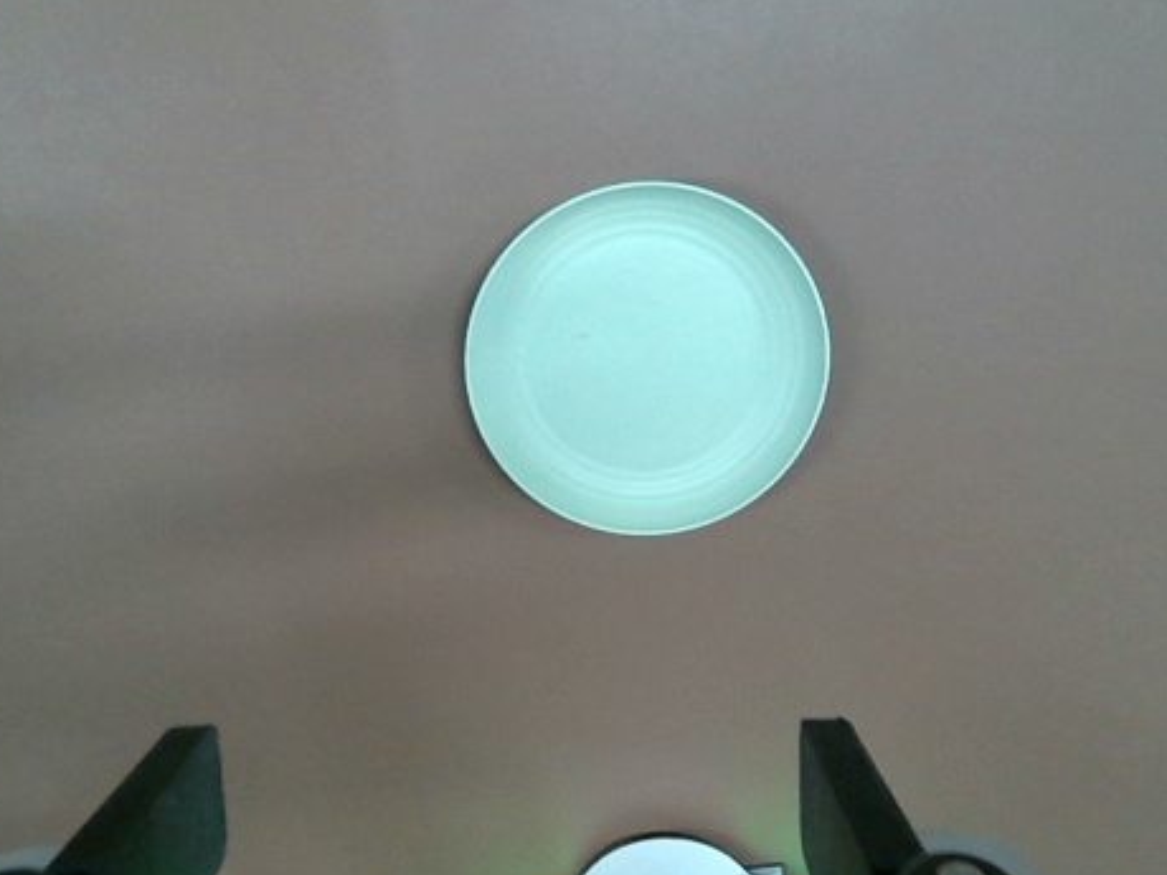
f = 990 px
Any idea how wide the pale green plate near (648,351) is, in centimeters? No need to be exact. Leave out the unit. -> 23
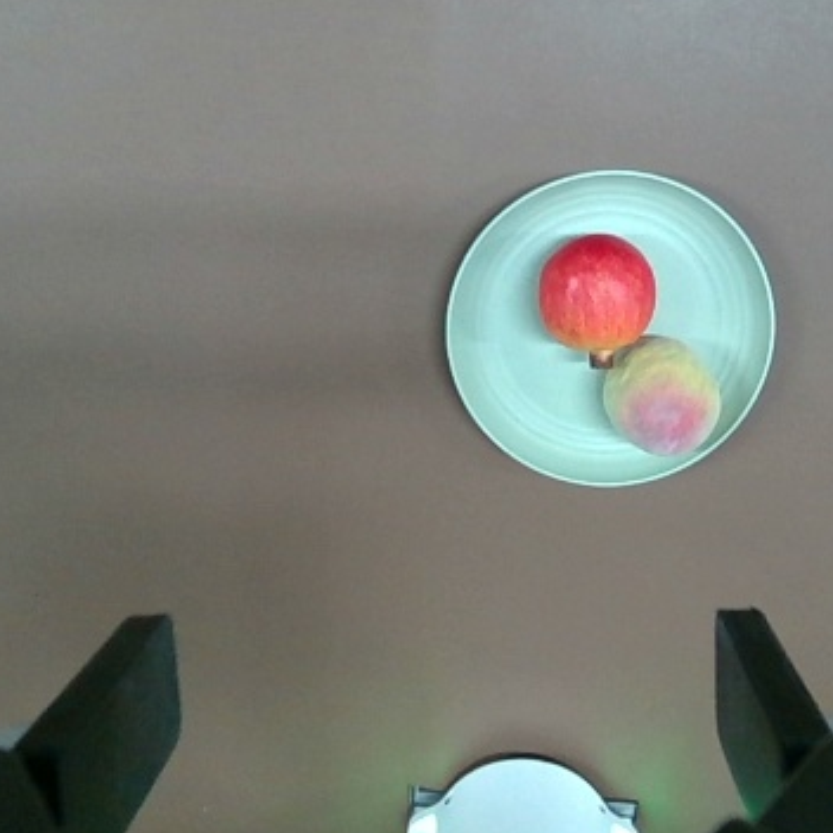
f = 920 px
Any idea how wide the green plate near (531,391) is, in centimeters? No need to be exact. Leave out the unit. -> 23
